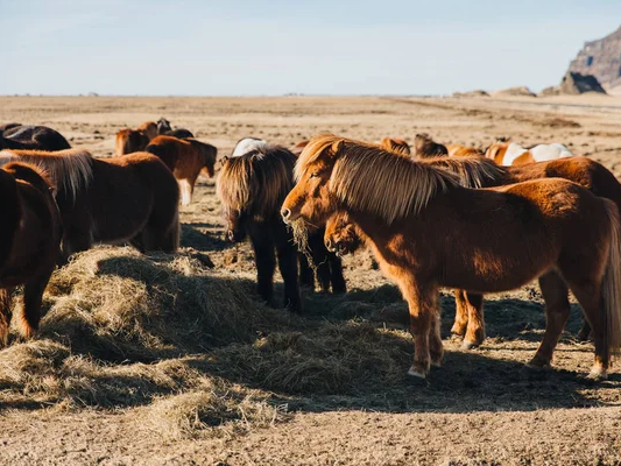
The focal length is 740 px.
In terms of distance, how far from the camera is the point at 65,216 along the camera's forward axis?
743 centimetres

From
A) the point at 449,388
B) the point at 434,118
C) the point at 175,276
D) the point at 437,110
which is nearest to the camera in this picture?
the point at 449,388

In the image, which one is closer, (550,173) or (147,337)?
(147,337)

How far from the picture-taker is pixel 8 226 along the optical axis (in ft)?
16.6

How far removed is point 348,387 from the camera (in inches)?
222

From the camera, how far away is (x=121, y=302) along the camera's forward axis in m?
6.39

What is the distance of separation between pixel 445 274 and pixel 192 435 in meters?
2.42

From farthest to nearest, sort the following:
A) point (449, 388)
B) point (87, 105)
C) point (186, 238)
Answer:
1. point (87, 105)
2. point (186, 238)
3. point (449, 388)

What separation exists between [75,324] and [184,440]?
84.7 inches

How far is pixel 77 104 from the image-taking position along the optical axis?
75731 millimetres

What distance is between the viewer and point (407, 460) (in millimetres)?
4165

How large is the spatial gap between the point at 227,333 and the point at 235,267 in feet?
10.0

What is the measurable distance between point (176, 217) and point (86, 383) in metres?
3.73

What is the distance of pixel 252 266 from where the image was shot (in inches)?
382

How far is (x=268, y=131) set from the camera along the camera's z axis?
37311 millimetres

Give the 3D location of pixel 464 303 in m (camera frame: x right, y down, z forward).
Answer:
(1.50, 0.69, 7.18)

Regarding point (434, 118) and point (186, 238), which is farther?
point (434, 118)

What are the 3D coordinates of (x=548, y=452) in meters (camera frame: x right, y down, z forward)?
(1.38, 1.27, 4.27)

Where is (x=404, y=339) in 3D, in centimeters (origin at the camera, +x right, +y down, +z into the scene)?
(86, 97, 668)

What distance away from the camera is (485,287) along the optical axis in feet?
19.2

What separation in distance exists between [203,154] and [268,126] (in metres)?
25.4

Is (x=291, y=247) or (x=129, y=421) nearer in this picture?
(x=129, y=421)

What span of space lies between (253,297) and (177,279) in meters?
0.96
